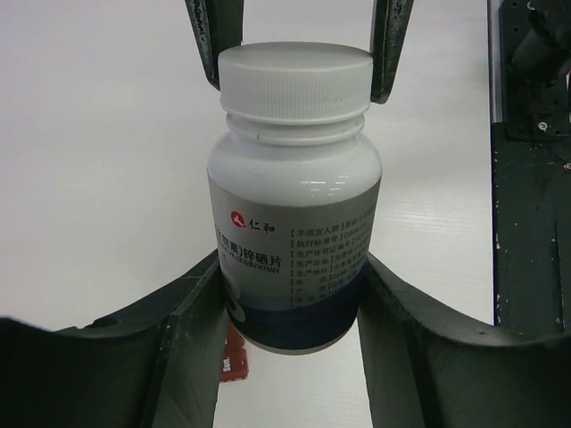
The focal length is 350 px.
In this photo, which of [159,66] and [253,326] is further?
[159,66]

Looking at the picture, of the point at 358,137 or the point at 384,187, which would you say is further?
the point at 384,187

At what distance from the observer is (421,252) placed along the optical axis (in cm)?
38.2

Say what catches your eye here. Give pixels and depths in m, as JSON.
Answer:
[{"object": "white pill bottle", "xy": [290, 223], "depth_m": 0.084}]

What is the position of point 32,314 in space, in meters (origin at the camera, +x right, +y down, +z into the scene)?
(-0.293, 0.114, 0.392)

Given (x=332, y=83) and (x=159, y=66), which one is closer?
(x=332, y=83)

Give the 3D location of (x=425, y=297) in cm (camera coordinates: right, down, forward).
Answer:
(3.6, 2.2, 9.4)

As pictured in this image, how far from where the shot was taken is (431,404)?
65mm

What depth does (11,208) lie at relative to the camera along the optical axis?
427 mm

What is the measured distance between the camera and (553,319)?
0.35 meters

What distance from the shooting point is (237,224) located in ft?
0.29

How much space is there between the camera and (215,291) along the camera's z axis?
11.4 centimetres

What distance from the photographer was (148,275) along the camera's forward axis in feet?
1.30

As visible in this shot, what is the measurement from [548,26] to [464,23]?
13.7cm

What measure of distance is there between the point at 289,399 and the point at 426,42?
18.06 inches

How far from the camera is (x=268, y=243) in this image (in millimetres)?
88

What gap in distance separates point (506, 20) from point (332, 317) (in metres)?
0.50

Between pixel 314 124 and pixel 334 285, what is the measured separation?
0.154ft
